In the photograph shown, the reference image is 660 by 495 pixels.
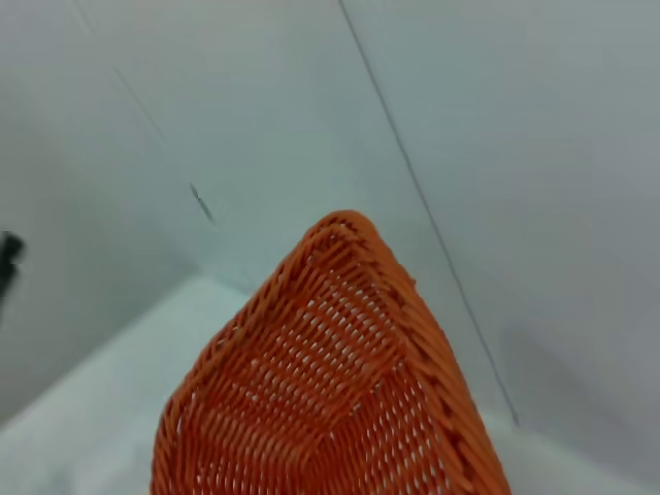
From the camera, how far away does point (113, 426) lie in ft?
2.332

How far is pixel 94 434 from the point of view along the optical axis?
717 millimetres

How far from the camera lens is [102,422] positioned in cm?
72.9

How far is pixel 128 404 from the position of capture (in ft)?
2.412

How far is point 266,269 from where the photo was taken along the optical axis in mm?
668

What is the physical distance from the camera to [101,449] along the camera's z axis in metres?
0.688

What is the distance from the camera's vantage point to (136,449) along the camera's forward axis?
2.167 feet

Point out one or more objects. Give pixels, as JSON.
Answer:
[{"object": "basket", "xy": [330, 401]}]

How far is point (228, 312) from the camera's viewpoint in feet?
2.654
